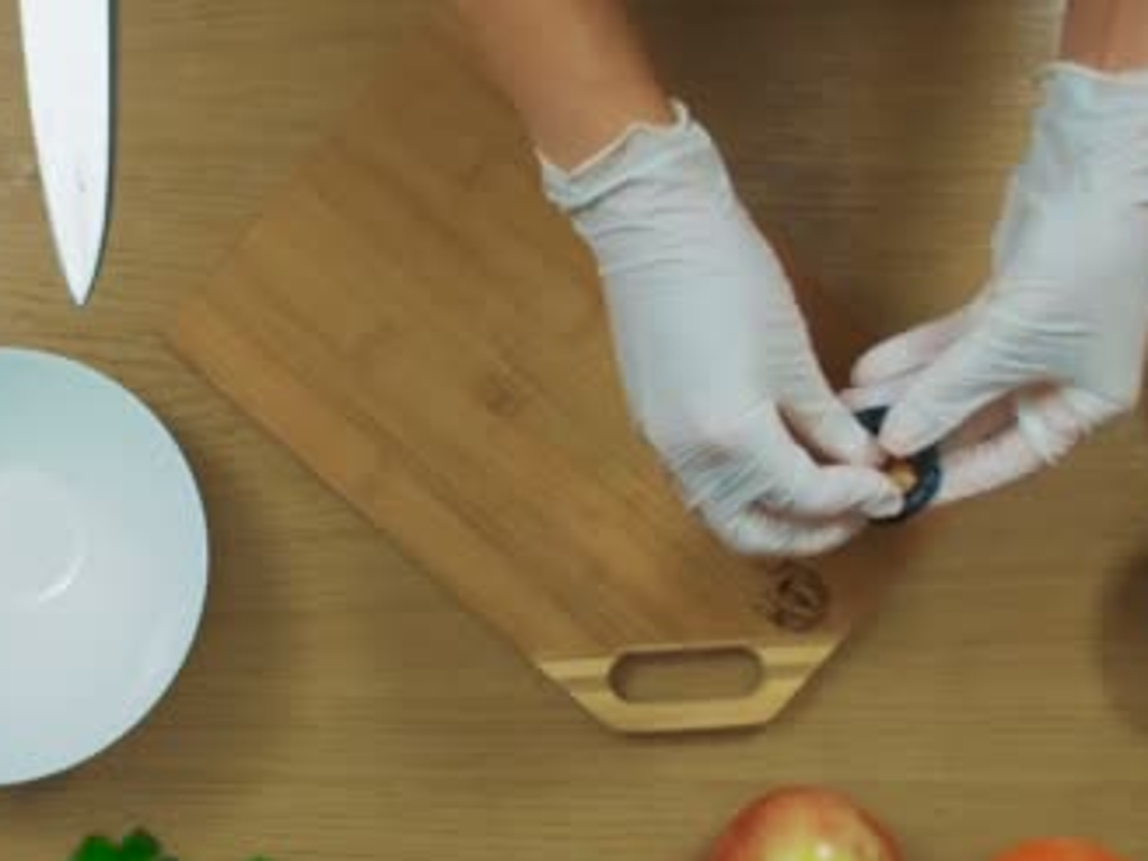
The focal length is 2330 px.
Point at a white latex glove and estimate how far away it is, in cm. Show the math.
Position in the image: (719, 348)
Edges: (614, 145), (820, 551)
Size in the image = sqrt((820 - 614)^2 + (551 - 145)^2) = 455 px
Physical size: about 16.6 cm
Distance = focal length * physical size / size in the image = 2330 * 16.6 / 455 = 85.0 cm
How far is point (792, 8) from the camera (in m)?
0.92
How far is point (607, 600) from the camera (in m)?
0.91
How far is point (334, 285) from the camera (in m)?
0.92
